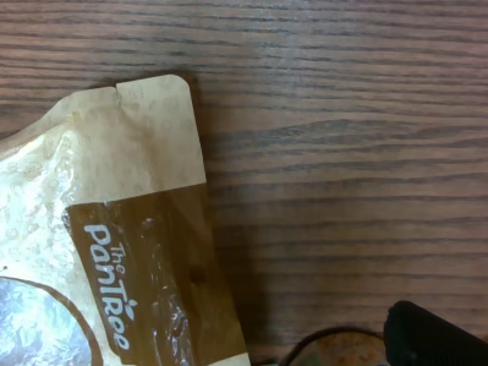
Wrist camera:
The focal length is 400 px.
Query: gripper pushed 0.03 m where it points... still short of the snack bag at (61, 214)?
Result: Yep
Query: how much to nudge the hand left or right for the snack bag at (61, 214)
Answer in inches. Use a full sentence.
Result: Taken left-right from the claw, the snack bag at (61, 214) is located 2.1 in left.
